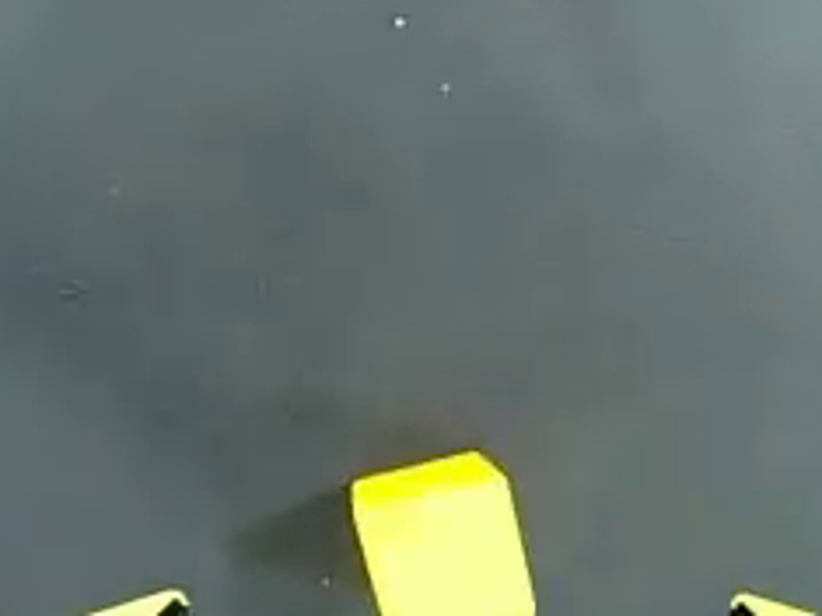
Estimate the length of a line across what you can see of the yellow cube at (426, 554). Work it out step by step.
Actual span ≈ 3.0 cm
Edges: (366, 570), (518, 532)
Span in pixels = sqrt((518 - 366)^2 + (570 - 532)^2) = 157 px
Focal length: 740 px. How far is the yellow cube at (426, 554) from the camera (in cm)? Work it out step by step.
Distance from the camera = focal length * actual span / span in pixels = 740 * 3.0 / 157 = 14.1 cm
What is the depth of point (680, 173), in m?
0.18
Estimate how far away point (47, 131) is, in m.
0.16
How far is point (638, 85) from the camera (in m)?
0.18
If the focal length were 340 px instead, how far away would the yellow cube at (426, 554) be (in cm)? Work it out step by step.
Distance from the camera = focal length * actual span / span in pixels = 340 * 3.0 / 157 = 6.5 cm
